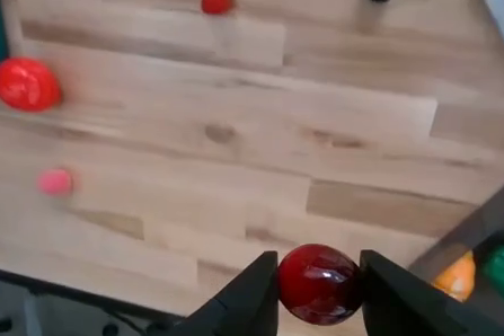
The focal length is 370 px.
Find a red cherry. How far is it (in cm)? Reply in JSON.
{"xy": [320, 275], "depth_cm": 9.1}
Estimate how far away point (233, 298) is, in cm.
7.4
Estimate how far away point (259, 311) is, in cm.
7.0
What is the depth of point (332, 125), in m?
0.350
